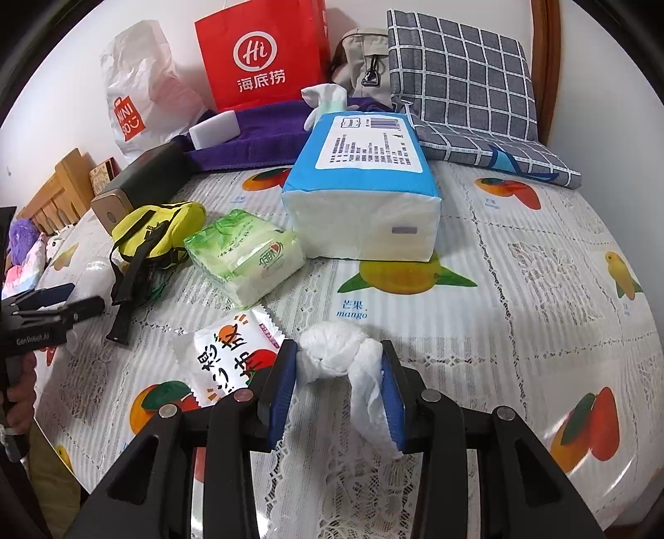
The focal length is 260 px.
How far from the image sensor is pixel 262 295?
0.497 ft

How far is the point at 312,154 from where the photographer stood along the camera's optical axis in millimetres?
156

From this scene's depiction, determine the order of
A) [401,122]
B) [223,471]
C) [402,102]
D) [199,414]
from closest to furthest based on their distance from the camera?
1. [223,471]
2. [199,414]
3. [401,122]
4. [402,102]

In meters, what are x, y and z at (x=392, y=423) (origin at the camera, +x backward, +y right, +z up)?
(-0.072, 0.018, -0.046)

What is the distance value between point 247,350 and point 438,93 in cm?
41.3

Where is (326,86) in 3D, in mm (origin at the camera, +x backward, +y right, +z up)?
(-268, -16, 262)

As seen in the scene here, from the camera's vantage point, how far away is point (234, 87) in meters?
0.354

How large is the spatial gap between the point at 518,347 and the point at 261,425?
0.140 metres

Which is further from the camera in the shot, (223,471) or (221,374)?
(221,374)

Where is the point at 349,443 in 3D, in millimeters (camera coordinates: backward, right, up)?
(-101, 5, -74)

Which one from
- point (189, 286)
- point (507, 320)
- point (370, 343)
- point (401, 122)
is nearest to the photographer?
point (370, 343)

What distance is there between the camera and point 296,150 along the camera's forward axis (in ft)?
0.848

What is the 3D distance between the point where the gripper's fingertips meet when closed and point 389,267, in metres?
0.066

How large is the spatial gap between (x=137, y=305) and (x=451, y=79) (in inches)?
18.87

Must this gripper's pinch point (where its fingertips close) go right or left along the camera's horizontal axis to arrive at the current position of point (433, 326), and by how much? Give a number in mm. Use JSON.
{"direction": "right", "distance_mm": 52}

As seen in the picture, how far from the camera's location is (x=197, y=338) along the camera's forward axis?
139 mm

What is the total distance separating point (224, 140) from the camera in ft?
1.153

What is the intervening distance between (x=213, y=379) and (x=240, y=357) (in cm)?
2.2

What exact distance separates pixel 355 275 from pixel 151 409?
0.158 metres

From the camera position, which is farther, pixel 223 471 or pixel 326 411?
pixel 326 411

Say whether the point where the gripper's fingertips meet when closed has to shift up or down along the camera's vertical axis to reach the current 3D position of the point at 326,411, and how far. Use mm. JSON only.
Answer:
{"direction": "down", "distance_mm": 26}

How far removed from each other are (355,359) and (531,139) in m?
0.474

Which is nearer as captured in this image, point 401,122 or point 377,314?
point 377,314

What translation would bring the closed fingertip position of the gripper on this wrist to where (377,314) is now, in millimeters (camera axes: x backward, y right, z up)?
(-13, 21, 18)

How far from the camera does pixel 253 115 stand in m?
0.390

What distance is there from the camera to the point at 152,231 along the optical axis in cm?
18.4

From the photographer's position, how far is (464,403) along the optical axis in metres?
0.106
